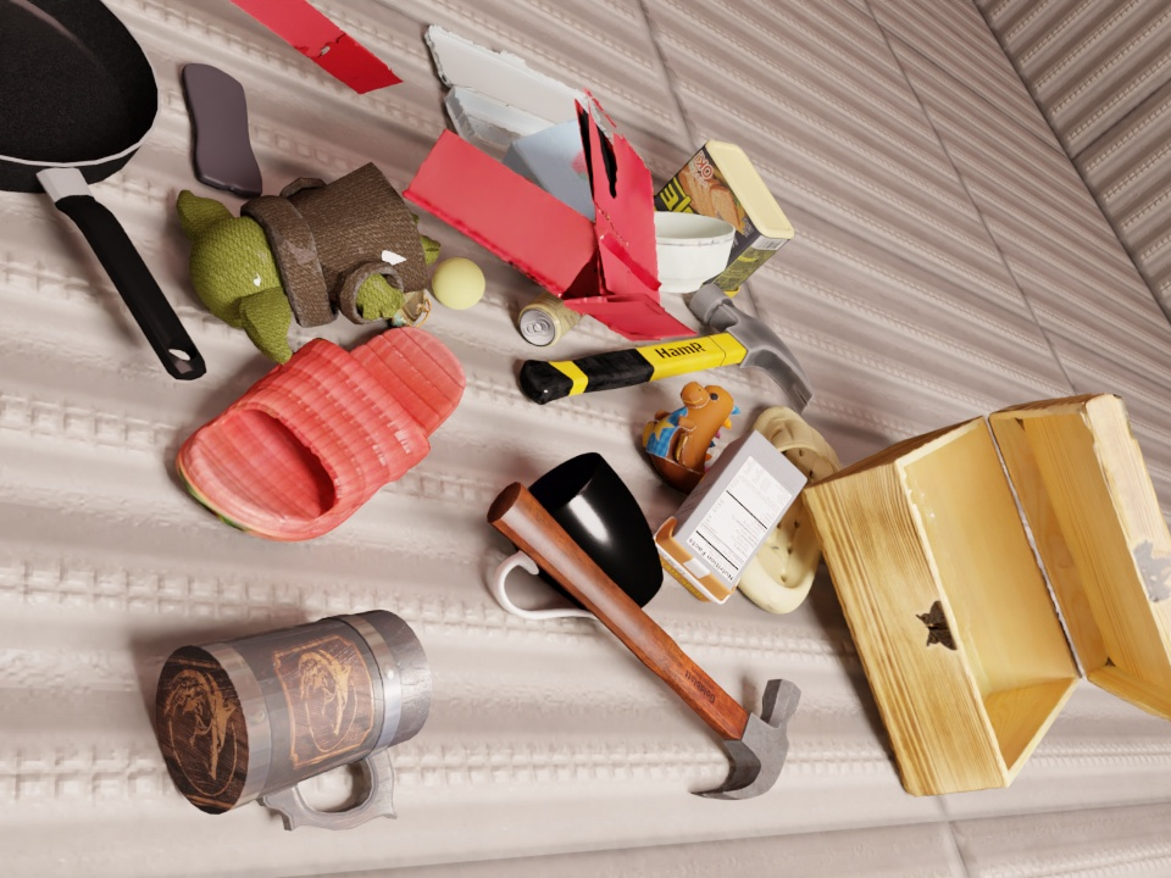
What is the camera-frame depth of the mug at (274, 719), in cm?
56.6
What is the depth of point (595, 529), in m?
0.73
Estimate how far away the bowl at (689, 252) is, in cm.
108.1
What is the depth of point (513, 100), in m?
1.08
